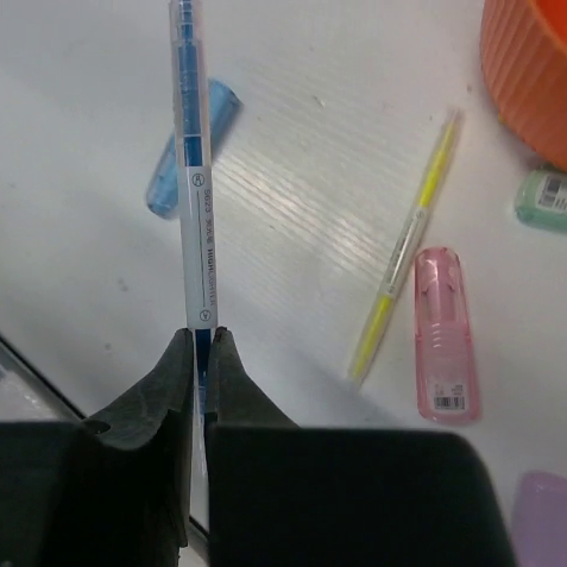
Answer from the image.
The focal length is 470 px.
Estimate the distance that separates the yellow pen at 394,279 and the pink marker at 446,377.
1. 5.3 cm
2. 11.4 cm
1
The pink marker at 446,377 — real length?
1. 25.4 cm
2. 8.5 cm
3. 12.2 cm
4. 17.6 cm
2
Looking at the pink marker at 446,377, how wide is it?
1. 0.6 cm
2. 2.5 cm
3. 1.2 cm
2
